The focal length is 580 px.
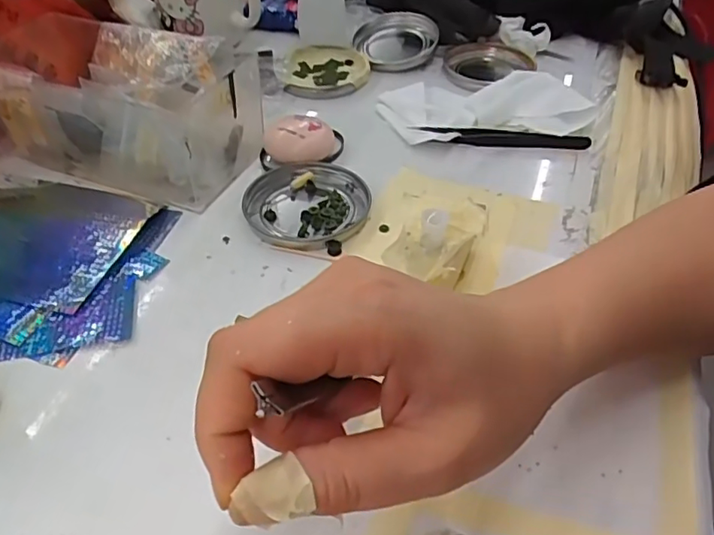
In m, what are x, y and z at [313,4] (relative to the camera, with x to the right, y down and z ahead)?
(-0.040, -0.238, 0.521)

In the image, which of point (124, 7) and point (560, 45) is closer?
point (124, 7)

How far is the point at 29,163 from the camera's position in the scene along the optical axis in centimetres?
40.4

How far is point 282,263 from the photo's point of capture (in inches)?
13.15

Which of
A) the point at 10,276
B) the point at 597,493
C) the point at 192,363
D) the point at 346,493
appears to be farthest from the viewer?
the point at 10,276

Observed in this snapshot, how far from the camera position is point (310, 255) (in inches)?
13.32

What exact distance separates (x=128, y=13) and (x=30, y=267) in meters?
0.253

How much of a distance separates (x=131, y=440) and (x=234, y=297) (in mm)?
93

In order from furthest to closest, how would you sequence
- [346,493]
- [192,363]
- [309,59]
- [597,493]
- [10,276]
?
[309,59] → [10,276] → [192,363] → [597,493] → [346,493]

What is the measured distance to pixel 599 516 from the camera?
231mm

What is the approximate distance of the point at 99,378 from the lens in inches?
10.97

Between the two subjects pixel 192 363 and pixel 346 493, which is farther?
pixel 192 363

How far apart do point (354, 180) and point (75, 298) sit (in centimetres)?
18.3

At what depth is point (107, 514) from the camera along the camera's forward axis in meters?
0.231

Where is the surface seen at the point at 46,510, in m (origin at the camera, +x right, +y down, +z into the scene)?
(-0.125, 0.098, 0.232)

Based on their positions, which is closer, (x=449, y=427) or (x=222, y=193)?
(x=449, y=427)

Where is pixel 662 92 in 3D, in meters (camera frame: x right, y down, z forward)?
(0.248, -0.142, 0.468)

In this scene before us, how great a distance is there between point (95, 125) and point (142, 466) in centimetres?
21.8

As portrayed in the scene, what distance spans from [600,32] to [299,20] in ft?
0.934

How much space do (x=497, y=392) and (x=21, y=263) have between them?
0.950ft

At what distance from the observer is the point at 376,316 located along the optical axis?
0.155 m

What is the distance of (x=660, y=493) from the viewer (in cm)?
23.9

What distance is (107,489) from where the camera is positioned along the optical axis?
23.8 cm
